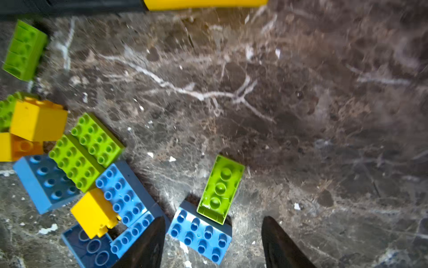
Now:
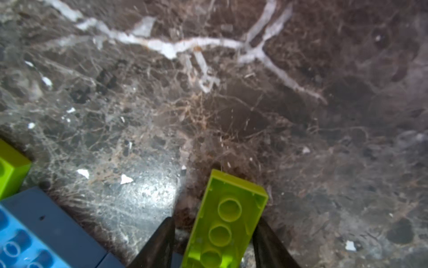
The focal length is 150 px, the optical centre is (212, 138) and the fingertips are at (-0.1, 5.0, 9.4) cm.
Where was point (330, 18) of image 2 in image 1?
[275, 85]
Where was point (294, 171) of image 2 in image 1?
[261, 158]
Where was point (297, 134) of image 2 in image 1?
[262, 138]
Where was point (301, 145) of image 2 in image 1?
[264, 144]
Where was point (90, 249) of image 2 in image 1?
[148, 198]
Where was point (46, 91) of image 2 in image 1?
[140, 112]
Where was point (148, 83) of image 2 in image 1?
[189, 110]
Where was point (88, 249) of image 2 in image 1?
[147, 197]
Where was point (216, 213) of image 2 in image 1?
[218, 177]
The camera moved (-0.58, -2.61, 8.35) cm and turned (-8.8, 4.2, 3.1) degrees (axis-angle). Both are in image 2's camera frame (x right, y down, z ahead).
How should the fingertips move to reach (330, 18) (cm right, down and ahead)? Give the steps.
Same point in image 1: (275, 85)
Lens distortion: small
Corrected for the turn = (275, 85) rotated by (8.8, -4.2, -3.1) degrees = (263, 56)
Shift in x = 263 - 330 = -67 px
Pixels from centre = 263 - 212 = 51 px
Depth = (focal length · move right - pixels from centre · move ahead) / shift = (150 · (-0.58) - 51 · 8.35) / (-67) = (-87 - 425.85) / (-67) = -512.85 / (-67) = 7.7 cm
Right of the camera ≈ 6.0 cm
Down from the camera ≈ -5.7 cm
Offset = (right, down, depth) - fingertips = (6.0, -5.7, 7.7) - (-0.1, 5.0, 9.4) = (6.1, -10.7, -1.7) cm
Between the fingers? no
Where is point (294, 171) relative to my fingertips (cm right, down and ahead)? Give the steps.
Same point in image 1: (261, 158)
Lens distortion: small
Corrected for the turn = (261, 158) rotated by (8.8, -4.2, -3.1) degrees = (249, 132)
Shift in x = 249 - 294 = -45 px
Pixels from centre = 249 - 212 = 37 px
Depth = (focal length · move right - pixels from centre · move ahead) / shift = (150 · (-0.58) - 37 · 8.35) / (-45) = (-87 - 308.95) / (-45) = -395.95 / (-45) = 8.8 cm
Right of the camera = (x - centre x) · depth / focal length = (294 - 212) · 8.8 / 150 = 4.8 cm
Down from the camera = (y - centre y) · depth / focal length = (171 - 138) · 8.8 / 150 = 1.9 cm
Offset = (right, down, depth) - fingertips = (4.8, 1.9, 8.8) - (-0.1, 5.0, 9.4) = (4.9, -3.1, -0.6) cm
Between the fingers? no
